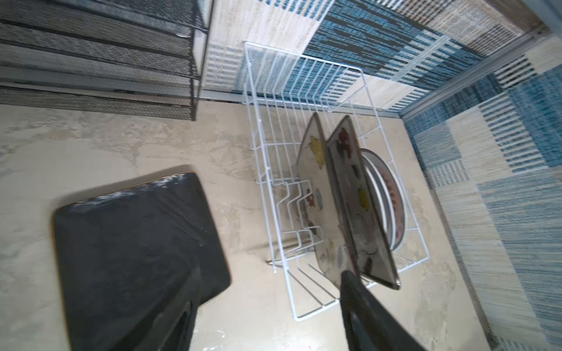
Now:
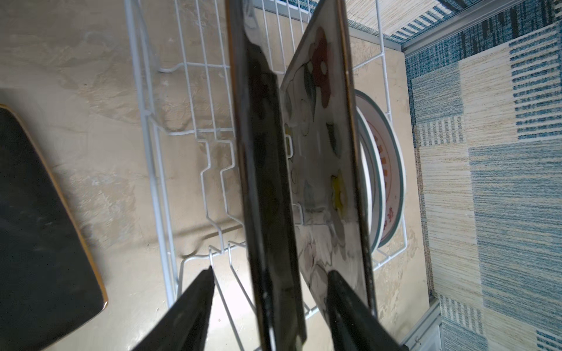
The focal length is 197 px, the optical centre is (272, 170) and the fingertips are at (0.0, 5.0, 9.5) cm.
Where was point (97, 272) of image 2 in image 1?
[227, 261]
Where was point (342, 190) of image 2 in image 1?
[364, 195]
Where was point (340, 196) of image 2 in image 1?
[364, 198]
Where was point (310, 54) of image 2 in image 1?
[339, 136]
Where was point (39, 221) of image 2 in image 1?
[202, 229]
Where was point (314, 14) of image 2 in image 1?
[339, 124]
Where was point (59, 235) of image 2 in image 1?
[210, 237]
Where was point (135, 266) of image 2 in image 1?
[241, 264]
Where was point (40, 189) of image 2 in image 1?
[203, 212]
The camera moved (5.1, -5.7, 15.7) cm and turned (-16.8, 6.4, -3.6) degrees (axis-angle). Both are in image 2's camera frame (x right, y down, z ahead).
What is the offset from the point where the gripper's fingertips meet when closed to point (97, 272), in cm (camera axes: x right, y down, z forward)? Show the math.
Match in image 1: (227, 261)
Lens distortion: small
With the camera's turn undone = (227, 261) rotated by (16.8, -6.4, 3.6) degrees = (204, 196)
Parallax in x = 204 − 97 = 107 px
Pixels from centre = 204 − 272 = -68 px
Depth = (focal length × move right − pixels from centre × move ahead) / parallax = (197 × 5.1 − (-68) × 15.7) / 107 = (1004.7 − (-1067.6)) / 107 = 2072.3 / 107 = 19.4 cm
Right of the camera ≈ -17.3 cm
Down from the camera ≈ 9.4 cm
From the fingertips = (right, down, depth) − fingertips = (-17.3, 9.4, 19.4) − (0.0, 5.0, 9.5) = (-17.3, 4.4, 9.9) cm
Between the fingers? no
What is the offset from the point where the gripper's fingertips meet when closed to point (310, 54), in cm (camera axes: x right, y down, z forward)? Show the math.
Match in image 1: (339, 136)
Lens distortion: small
With the camera's turn undone = (339, 136) rotated by (16.8, -6.4, 3.6) degrees = (324, 78)
Parallax in y = 78 − 54 = 24 px
Pixels from centre = 78 − 170 = -92 px
Depth = (focal length × move down − pixels from centre × move ahead) / parallax = (197 × (-5.7) − (-92) × 15.7) / 24 = (-1122.9 − (-1444.4)) / 24 = 321.5 / 24 = 13.4 cm
Right of the camera ≈ 2.6 cm
Down from the camera ≈ -7.5 cm
From the fingertips = (right, down, depth) − fingertips = (2.6, -7.5, 13.4) − (0.0, 5.0, 9.5) = (2.6, -12.5, 3.9) cm
Between the fingers? no
